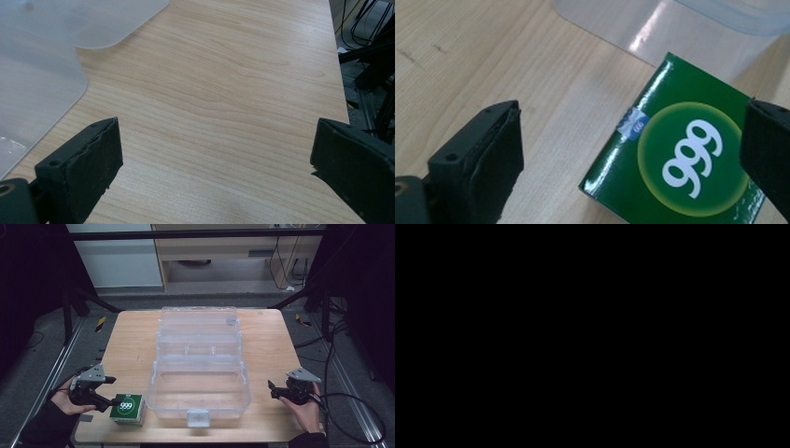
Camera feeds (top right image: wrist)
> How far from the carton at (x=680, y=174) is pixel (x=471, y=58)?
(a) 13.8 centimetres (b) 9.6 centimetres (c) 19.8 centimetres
(c)
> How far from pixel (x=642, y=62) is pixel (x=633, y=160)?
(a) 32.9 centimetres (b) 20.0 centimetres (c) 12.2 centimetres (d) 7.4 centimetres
(c)
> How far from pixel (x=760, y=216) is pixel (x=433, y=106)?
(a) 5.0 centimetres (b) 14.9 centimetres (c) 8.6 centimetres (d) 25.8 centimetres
(d)
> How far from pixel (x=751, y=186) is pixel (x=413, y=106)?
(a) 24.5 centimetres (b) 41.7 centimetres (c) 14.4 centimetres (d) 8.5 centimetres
(a)
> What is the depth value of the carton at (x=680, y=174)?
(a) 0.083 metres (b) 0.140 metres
(b)
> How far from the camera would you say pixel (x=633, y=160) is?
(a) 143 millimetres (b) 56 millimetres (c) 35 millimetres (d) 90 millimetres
(a)
